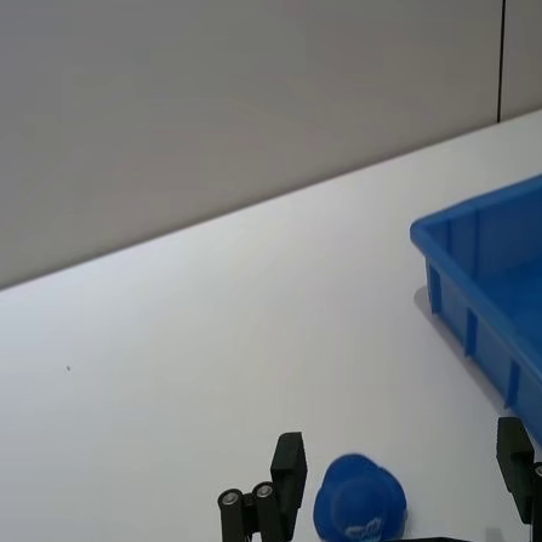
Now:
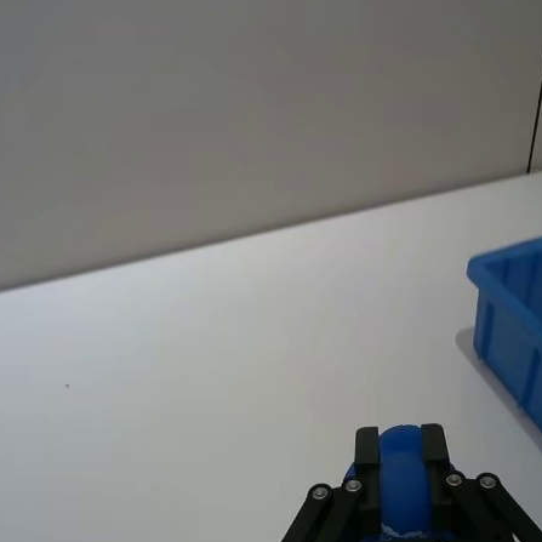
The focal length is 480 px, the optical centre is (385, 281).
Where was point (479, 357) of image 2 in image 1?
[433, 312]
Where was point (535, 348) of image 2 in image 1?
[466, 304]
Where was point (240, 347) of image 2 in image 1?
[218, 322]
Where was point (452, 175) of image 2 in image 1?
[420, 133]
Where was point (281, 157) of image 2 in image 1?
[245, 136]
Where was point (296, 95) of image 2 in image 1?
[249, 74]
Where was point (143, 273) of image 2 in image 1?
[129, 261]
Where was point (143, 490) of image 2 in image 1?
[137, 454]
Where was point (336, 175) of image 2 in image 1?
[302, 147]
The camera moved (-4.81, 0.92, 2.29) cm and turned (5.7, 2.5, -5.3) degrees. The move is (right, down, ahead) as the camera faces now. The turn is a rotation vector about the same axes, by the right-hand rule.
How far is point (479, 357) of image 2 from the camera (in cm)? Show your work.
Match in image 1: (433, 312)
Lens distortion: small
With the camera's turn undone = (433, 312) rotated by (-5.7, -2.5, 5.3) degrees = (407, 364)
Parallax in x = 407 − 479 = -72 px
Pixels from centre = 407 − 385 = 22 px
Depth = (focal length × move right − pixels from centre × move ahead) ÷ parallax = (480 × (-4.81) − 22 × 2.29) ÷ (-72) = (-2308.8 − 50.38) ÷ (-72) = -2359.18 ÷ (-72) = 32.8 cm
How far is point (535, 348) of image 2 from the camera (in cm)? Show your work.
Match in image 1: (466, 304)
Lens distortion: small
With the camera's turn undone = (466, 304) rotated by (-5.7, -2.5, 5.3) degrees = (441, 358)
Parallax in x = 441 − 535 = -94 px
Pixels from centre = 441 − 385 = 56 px
Depth = (focal length × move right − pixels from centre × move ahead) ÷ parallax = (480 × (-4.81) − 56 × 2.29) ÷ (-94) = (-2308.8 − 128.24) ÷ (-94) = -2437.04 ÷ (-94) = 25.9 cm
